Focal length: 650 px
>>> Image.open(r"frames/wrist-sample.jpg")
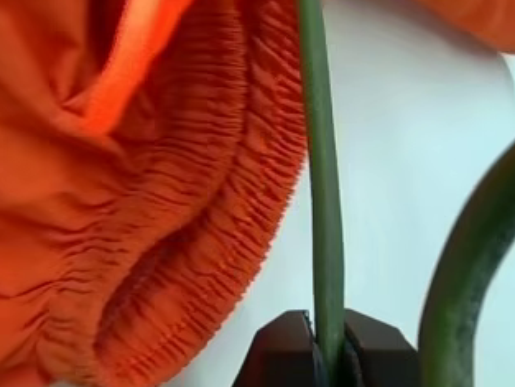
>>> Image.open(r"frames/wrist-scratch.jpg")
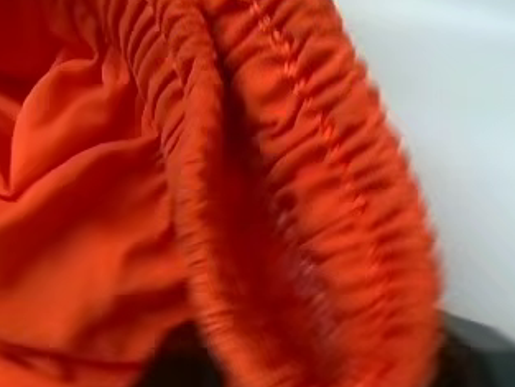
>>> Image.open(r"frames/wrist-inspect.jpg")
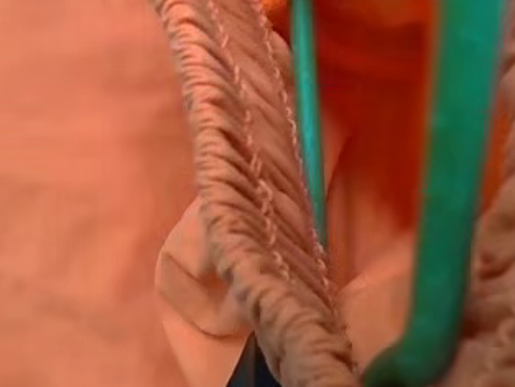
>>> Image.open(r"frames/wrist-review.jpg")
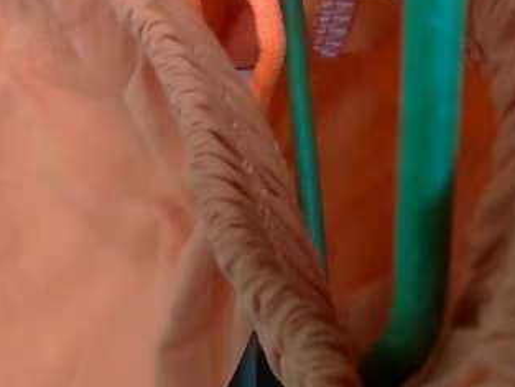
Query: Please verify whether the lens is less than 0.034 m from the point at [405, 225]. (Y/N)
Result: N.
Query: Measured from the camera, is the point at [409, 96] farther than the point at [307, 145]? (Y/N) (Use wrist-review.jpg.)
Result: N.
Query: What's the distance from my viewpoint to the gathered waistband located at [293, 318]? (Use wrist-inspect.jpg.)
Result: 0.064 m.
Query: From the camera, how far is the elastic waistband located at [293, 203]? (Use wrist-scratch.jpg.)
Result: 0.077 m.
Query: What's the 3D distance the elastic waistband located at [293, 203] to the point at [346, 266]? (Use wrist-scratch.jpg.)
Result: 0.010 m.
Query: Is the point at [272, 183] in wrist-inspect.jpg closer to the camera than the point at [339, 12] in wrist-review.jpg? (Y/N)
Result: Y.
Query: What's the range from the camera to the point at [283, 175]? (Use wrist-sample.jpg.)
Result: 0.129 m.
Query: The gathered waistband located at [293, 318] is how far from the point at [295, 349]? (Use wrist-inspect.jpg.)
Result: 0.003 m.
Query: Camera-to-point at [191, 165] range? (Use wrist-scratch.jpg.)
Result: 0.076 m.
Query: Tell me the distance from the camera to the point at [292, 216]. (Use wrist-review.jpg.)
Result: 0.073 m.
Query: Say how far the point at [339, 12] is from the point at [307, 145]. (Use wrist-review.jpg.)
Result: 0.026 m.
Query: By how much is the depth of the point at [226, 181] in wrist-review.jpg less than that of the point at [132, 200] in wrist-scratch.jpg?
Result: 0.029 m.
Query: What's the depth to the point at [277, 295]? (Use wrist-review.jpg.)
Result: 0.067 m.
